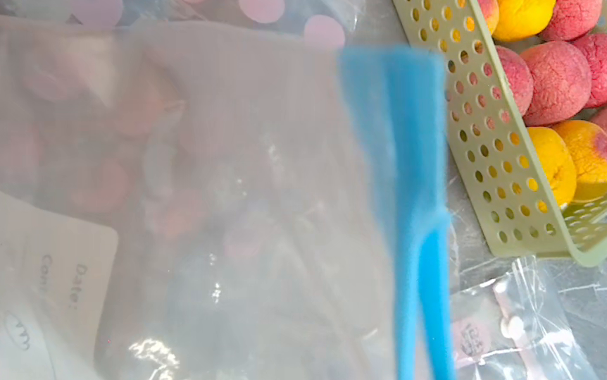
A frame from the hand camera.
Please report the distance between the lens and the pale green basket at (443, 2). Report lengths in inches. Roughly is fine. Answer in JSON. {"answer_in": 12}
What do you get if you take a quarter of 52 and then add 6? A quarter of 52 is 13, and adding 6 gives 19.
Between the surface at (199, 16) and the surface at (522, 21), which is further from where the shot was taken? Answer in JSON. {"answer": "surface at (522, 21)"}
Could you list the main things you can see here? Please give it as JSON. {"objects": ["clear plastic zip bag with a blue slider", "white label", "pale green basket", "round red and yellow fruits", "small clear plastic packet", "clear plastic with pink dots", "grey surface"]}
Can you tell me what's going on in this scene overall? A see-through plastic bag with a blue slider closure fills much of the view, with a white label on its left side. At the upper right is a pale green basket with holes in its sides, holding red and yellow peach-like fruits. Other bits of clear plastic packaging lie around on a grey surface.
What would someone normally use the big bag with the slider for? Storing food or small items
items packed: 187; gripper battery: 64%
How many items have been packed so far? 187 items
